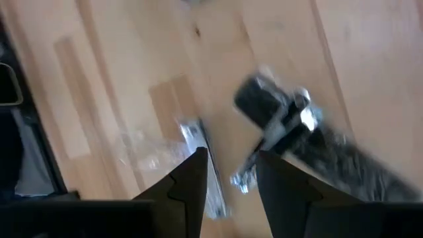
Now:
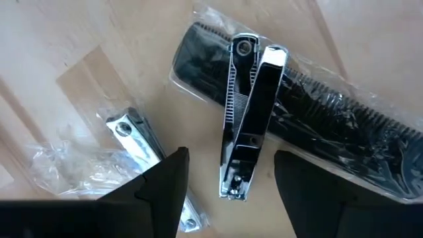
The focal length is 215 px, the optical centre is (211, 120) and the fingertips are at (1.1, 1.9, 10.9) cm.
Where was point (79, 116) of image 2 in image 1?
[156, 116]
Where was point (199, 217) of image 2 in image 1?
[226, 209]
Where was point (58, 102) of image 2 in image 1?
[144, 104]
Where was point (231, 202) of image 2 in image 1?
[247, 197]
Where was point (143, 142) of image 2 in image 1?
[203, 141]
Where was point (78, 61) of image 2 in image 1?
[167, 81]
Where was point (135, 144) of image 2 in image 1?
[196, 141]
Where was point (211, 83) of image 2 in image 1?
[258, 114]
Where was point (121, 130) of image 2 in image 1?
[187, 130]
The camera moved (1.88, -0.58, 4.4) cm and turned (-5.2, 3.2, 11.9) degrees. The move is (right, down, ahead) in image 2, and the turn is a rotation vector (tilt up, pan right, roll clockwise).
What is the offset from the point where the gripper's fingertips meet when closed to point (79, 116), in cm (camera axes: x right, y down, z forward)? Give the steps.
Match in image 1: (156, 116)
Lens distortion: small
With the camera's turn undone = (156, 116) rotated by (5.2, -3.2, -11.9) degrees = (141, 109)
Disparity in x = 141 − 79 = 62 px
Pixels from centre = 141 − 211 = -70 px
Depth = (focal length × move right − pixels from centre × move ahead) ÷ disparity = (215 × 1.88 − (-70) × 4.4) ÷ 62 = (404.2 − (-308)) ÷ 62 = 712.2 ÷ 62 = 11.5 cm
Right of the camera = (x − centre x) × depth ÷ focal length = (79 − 211) × 11.5 ÷ 215 = -7.1 cm
Down from the camera = (y − centre y) × depth ÷ focal length = (116 − 120) × 11.5 ÷ 215 = -0.2 cm
From the fingertips = (right, down, depth) − fingertips = (-7.1, -0.2, 11.5) − (1.1, 1.9, 10.9) = (-8.2, -2.1, 0.6) cm
If I closed now, would that point be between the fingertips? no
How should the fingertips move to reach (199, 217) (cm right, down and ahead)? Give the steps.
Match in image 1: (226, 209)
Lens distortion: small
With the camera's turn undone = (226, 209) rotated by (5.2, -3.2, -11.9) degrees = (229, 183)
Disparity in y = 183 − 217 = -34 px
Pixels from centre = 183 − 120 = 63 px
Depth = (focal length × move down − pixels from centre × move ahead) ÷ disparity = (215 × (-0.58) − 63 × 4.4) ÷ (-34) = (-124.7 − 277.2) ÷ (-34) = -401.9 ÷ (-34) = 11.8 cm
Right of the camera = (x − centre x) × depth ÷ focal length = (199 − 211) × 11.8 ÷ 215 = -0.7 cm
Down from the camera = (y − centre y) × depth ÷ focal length = (217 − 120) × 11.8 ÷ 215 = 5.3 cm
From the fingertips = (right, down, depth) − fingertips = (-0.7, 5.3, 11.8) − (1.1, 1.9, 10.9) = (-1.8, 3.4, 0.9) cm
If I closed now, would that point be between the fingertips? no
